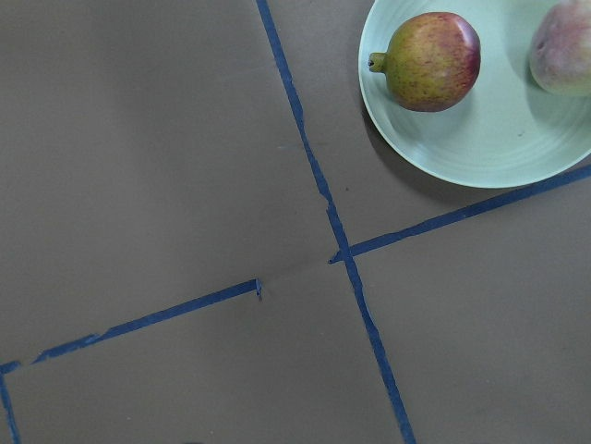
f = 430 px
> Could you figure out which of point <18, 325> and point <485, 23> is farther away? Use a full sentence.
Of point <18, 325> and point <485, 23>, the one sitting further away is point <18, 325>.
